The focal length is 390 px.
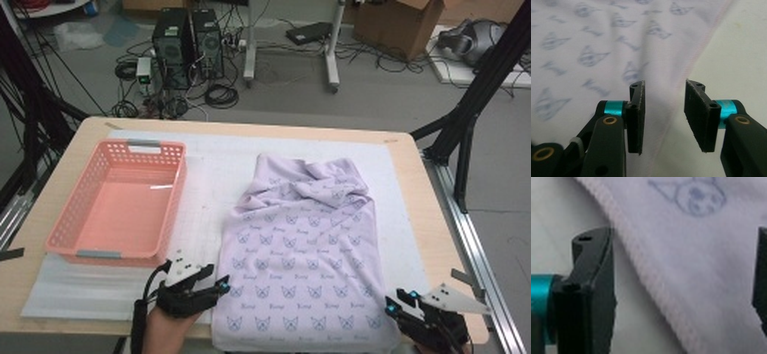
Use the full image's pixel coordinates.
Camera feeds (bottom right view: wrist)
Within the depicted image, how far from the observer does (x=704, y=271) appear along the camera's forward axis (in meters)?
0.113

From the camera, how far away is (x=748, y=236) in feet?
0.423

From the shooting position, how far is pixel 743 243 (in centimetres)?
12.5

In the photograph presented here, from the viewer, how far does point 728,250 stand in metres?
0.122

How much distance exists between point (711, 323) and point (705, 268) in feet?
0.065

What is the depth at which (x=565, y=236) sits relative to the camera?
129 millimetres

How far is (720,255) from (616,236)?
0.032 metres

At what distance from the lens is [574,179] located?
0.137 meters

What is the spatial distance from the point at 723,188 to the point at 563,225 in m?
0.060

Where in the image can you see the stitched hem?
(663, 285)

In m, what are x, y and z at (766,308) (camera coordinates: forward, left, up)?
(0.094, -0.028, -0.010)

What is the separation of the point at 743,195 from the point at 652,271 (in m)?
0.060

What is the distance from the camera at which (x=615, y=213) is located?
115 mm

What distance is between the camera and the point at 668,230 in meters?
0.121

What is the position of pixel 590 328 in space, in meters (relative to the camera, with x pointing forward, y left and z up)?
(0.072, 0.011, -0.012)
